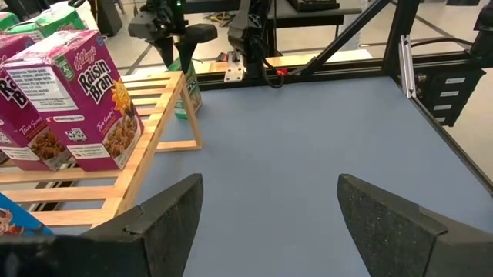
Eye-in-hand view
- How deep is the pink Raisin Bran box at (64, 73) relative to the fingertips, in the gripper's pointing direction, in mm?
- 99 mm in the pointing direction.
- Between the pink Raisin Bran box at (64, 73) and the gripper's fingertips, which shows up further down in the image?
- In the image, the gripper's fingertips appear further down.
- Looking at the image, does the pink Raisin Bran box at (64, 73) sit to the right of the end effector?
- no
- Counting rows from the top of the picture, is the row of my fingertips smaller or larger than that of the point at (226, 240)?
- The row number is smaller for the fingertips.
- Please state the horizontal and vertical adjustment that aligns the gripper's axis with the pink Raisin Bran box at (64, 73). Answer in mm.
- The alignment correction needed for the pink Raisin Bran box at (64, 73) in the tool frame is 152 mm to the left and 40 mm up.
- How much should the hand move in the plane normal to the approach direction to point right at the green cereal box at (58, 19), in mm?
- 227 mm to the left and 90 mm up should do it.
